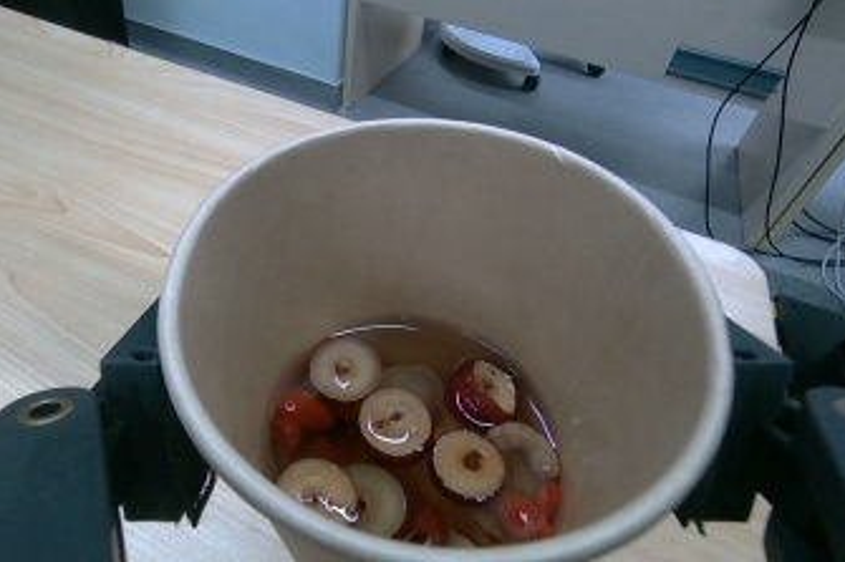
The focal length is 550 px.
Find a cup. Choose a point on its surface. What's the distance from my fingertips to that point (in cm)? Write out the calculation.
Where the fingertips would meet: at (412, 291), depth ≈ 11.2 cm
Cup: at (440, 220), depth ≈ 11.7 cm
Ahead = object depth - fingertip depth = 11.7 - 11.2 = 0.5 cm
Right of the fingertips ≈ 0.6 cm
Down from the fingertips ≈ -1.5 cm
Total distance = √(ahead² + right² + down²) = √(0.5² + 0.6² + (-1.5)²) = 1.7 cm
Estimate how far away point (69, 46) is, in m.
0.46
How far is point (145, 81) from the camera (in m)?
0.43
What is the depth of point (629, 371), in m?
0.09
